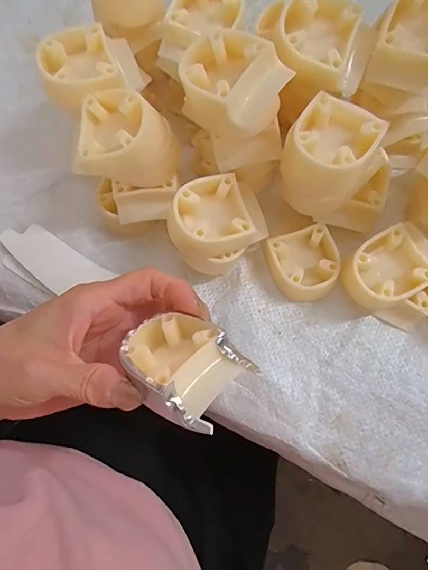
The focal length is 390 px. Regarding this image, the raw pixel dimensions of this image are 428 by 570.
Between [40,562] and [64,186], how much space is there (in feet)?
0.83

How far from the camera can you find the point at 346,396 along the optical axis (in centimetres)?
26.9

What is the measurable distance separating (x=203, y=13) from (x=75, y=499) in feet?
1.10

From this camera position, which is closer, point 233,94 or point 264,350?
point 233,94

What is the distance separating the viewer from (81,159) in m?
0.24

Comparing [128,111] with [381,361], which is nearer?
[128,111]

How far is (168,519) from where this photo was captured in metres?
0.30

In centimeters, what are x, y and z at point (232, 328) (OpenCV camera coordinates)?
(1.3, 3.1, 28.1)

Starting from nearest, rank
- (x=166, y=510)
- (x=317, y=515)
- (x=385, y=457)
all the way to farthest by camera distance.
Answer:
(x=385, y=457) < (x=166, y=510) < (x=317, y=515)

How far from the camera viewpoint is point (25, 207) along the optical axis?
306 mm

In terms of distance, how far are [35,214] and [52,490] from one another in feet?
0.65

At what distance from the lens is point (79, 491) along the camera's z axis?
0.836 feet

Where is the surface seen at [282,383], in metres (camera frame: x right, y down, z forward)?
(0.048, 0.069, 0.270)

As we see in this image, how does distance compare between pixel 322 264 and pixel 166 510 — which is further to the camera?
pixel 166 510

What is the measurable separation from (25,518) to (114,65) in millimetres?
279

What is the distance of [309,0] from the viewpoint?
23.4 centimetres

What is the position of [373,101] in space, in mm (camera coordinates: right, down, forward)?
(116, -133, 281)

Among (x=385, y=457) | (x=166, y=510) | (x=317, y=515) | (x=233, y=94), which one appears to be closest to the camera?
(x=233, y=94)

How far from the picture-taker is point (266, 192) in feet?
1.02

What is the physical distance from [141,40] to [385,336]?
0.918 feet

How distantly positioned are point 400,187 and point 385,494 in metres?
0.23

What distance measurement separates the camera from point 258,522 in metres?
0.40

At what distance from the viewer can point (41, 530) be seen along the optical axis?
22.1 cm
